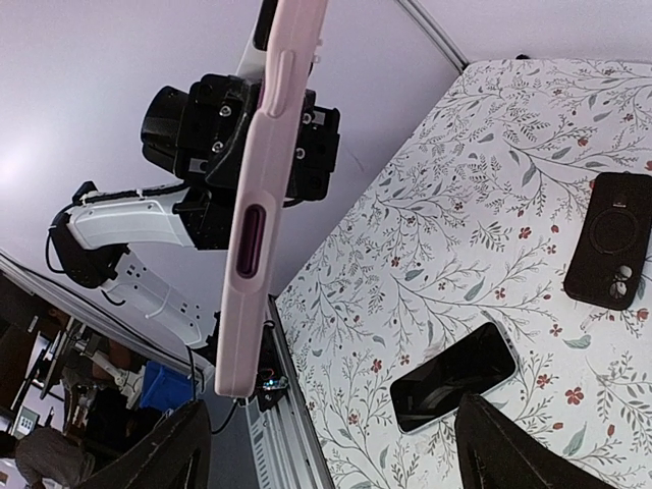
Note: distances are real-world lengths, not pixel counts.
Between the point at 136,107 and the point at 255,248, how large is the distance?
66.2 cm

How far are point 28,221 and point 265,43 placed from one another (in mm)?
745

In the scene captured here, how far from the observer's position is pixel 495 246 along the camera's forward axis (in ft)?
1.272

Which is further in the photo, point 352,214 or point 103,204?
point 352,214

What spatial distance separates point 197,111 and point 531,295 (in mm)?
345

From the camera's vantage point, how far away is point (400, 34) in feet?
2.212

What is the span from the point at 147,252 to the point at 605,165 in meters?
0.827

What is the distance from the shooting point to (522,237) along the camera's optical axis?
363 mm

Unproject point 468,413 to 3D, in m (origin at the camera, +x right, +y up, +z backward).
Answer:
(0.040, -0.048, -0.085)

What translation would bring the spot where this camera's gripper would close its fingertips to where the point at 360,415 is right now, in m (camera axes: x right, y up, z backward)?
(0.040, -0.166, -0.310)

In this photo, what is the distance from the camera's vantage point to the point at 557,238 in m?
0.322

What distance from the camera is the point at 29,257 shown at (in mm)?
603

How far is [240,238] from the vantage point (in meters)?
0.089

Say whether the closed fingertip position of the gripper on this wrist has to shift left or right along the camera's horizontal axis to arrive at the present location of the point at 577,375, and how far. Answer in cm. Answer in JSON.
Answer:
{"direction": "right", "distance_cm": 21.7}

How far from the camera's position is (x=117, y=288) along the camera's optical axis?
16.83 inches

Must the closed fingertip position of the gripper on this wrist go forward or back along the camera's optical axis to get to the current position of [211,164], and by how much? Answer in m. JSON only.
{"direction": "forward", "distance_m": 0.092}

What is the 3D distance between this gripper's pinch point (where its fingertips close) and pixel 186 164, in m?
0.176

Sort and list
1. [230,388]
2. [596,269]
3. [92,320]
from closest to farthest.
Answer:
[230,388] → [596,269] → [92,320]

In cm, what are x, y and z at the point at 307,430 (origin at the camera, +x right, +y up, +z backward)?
(-3.0, -27.3, -45.6)

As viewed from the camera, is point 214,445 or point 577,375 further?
point 214,445

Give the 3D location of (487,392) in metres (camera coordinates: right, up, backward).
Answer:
(0.156, -0.146, -0.293)

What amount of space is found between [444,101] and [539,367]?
574mm

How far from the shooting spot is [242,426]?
575 millimetres

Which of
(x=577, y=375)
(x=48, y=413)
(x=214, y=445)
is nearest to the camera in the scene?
(x=577, y=375)

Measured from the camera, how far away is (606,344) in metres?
0.226

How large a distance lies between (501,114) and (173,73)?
0.606 meters

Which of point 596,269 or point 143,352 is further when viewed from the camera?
point 143,352
